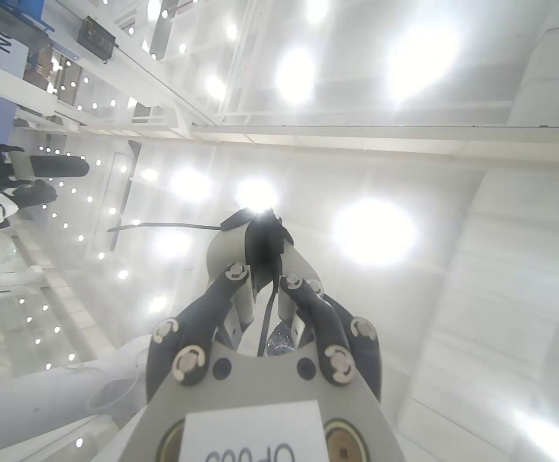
Distance to the spot at (119, 183) exceeds distance to the spot at (477, 406) by how much? Give it in m. Digits only.
Answer:
2.56
Which would the camera see as farther away: the spot at (115, 98) or the spot at (299, 168)?
Answer:
spot at (115, 98)
For this image, determine the depth of the spot at (484, 153). Give it in m. Digits only.
Answer:
3.29
Next, the distance between the spot at (393, 231) and the spot at (363, 266). Give it in m. Digits only.
Answer:
0.95
Depth reading at the spot at (363, 266)? Give it in m. Digits only.
Answer:
4.18
